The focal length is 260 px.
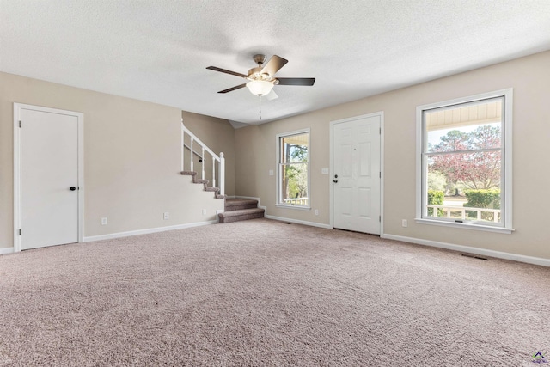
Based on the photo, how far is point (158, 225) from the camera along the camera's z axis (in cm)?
501

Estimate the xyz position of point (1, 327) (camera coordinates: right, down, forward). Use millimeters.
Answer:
(-1849, 975, 1746)

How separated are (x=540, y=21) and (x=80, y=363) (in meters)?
4.39

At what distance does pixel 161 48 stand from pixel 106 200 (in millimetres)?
2825

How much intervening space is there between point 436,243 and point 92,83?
573 centimetres

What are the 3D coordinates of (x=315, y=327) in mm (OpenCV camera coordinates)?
(280, 985, 1774)

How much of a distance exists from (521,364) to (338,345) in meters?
0.98

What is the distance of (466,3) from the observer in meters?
2.14

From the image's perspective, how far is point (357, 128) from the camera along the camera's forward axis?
4.83 m

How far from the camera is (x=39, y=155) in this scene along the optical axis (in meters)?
3.79

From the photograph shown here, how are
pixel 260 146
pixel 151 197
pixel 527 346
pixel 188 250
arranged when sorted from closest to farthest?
pixel 527 346 < pixel 188 250 < pixel 151 197 < pixel 260 146

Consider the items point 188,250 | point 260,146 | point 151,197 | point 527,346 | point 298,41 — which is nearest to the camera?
point 527,346

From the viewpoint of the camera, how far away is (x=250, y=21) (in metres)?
2.38

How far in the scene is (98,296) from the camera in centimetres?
224

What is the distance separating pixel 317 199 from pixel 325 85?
2.43 meters

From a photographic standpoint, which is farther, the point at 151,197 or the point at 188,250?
the point at 151,197

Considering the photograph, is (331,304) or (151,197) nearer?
(331,304)

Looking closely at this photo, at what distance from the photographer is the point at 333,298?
2193 millimetres

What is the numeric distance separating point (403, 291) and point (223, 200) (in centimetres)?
446

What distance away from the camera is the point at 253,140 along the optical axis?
22.9ft

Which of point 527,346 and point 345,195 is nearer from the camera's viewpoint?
point 527,346

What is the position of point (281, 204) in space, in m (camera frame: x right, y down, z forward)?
(0.16, 0.52, 6.29)

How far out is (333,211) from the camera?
5273mm
